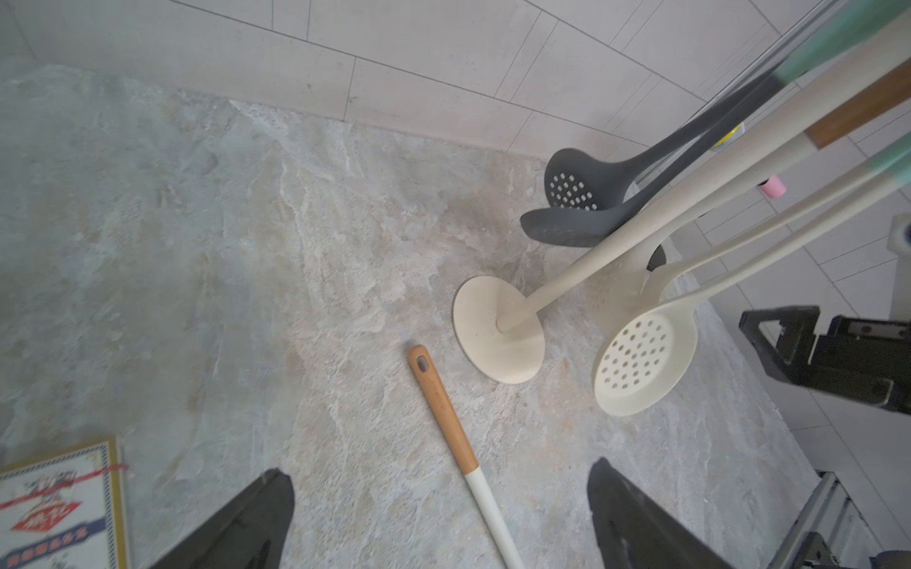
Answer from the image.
Query: Compared with the jaws, is the wooden handle seen at column 419, row 356 on the left or the right? Use a full sentence.
Result: With the gripper as reference, the wooden handle seen at column 419, row 356 sits to the left.
Query: From the tips of the fingers, how far forward along the approach axis is the wooden handle seen at column 419, row 356? No need to be exact. Use a full sentence.
Result: Ignoring sideways offset, the wooden handle seen at column 419, row 356 is ahead of the fingertips along the tool axis by 20 cm.
